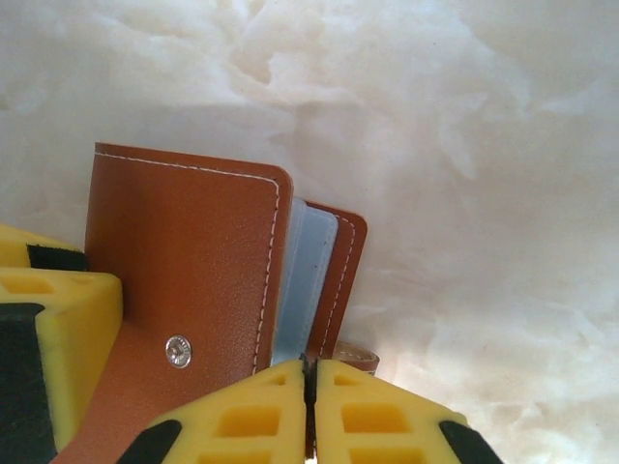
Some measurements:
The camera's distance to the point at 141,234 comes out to 10 centimeters.
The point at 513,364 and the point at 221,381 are 9 centimeters apart.
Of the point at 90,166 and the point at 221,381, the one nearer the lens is the point at 221,381.
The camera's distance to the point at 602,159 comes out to 11 centimeters.
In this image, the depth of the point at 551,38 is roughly 11 centimeters.
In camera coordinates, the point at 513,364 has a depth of 12 centimeters.
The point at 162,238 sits 10 centimeters from the camera.
